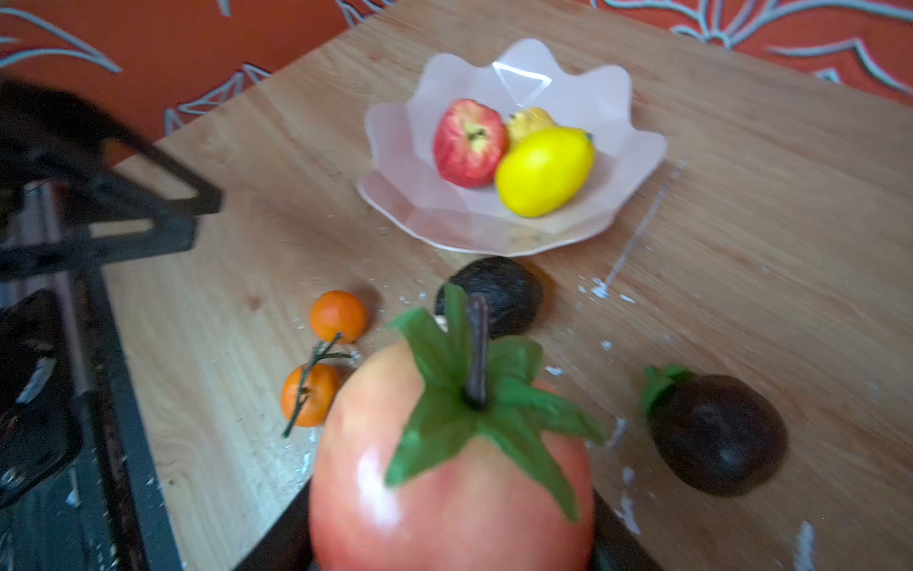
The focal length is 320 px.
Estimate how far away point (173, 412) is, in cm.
26.7
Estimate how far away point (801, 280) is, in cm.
24.9
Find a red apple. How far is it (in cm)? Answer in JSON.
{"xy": [471, 137], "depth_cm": 27.9}
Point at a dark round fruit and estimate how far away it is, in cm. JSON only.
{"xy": [496, 278], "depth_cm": 22.3}
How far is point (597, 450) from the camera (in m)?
0.21
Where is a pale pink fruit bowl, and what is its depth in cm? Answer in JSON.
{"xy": [464, 221], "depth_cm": 30.5}
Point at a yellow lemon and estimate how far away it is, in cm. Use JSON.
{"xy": [543, 171], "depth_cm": 25.2}
